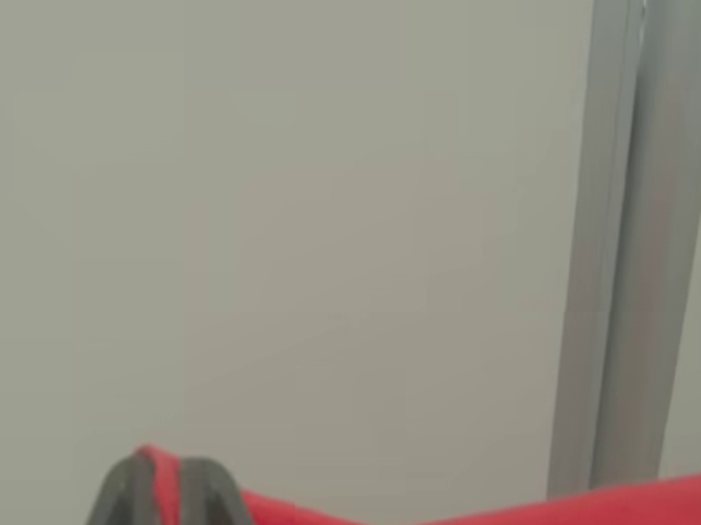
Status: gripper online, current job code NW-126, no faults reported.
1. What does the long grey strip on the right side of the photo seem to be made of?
It seems to be made of metal.
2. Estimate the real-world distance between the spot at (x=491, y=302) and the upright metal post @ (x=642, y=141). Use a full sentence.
The vector from the spot at (x=491, y=302) to the upright metal post @ (x=642, y=141) has a length of 0.113m.
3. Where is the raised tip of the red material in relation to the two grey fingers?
Between the two grey fingers
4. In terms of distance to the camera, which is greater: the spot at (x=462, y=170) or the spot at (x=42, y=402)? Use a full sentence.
Of the two, the spot at (x=462, y=170) and the spot at (x=42, y=402), the farther is the spot at (x=462, y=170).
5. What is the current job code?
NW-126
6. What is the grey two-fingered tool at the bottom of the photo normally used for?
It is normally used for gripping and picking things up.
